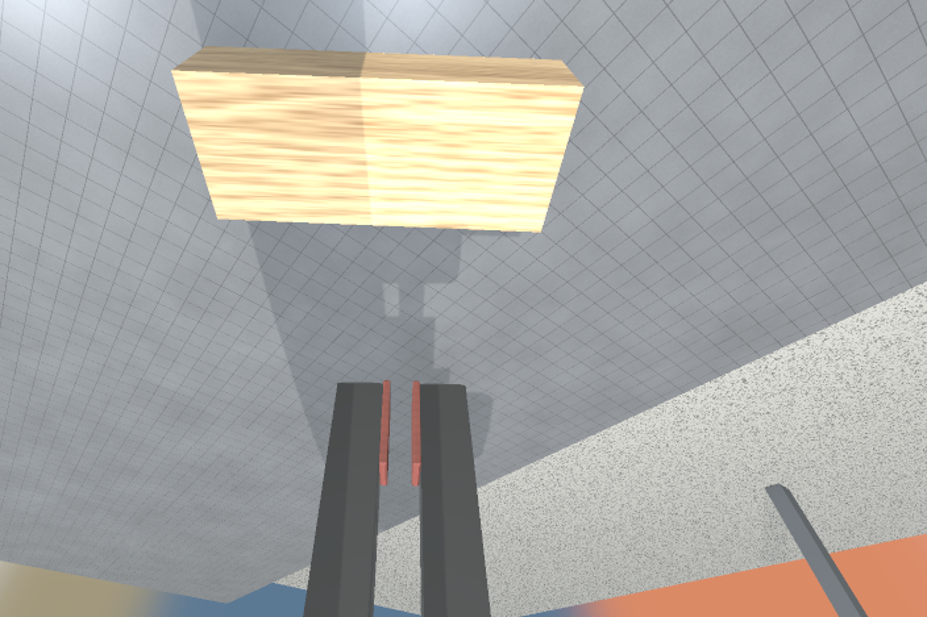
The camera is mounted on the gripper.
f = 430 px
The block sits 17 centimeters from the camera.
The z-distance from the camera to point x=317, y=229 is 24 centimeters.
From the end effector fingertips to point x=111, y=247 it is 22 centimeters.
